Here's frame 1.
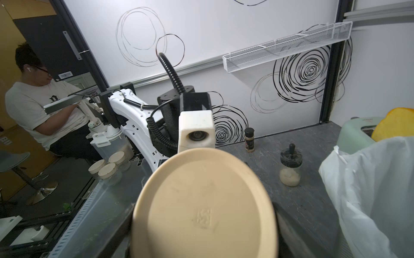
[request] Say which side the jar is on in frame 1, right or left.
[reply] Left.
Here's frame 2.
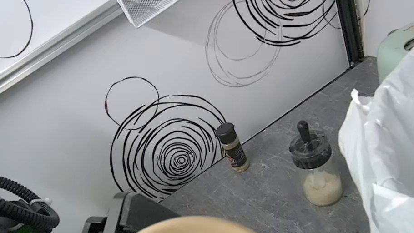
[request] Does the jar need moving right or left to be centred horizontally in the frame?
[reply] Left.
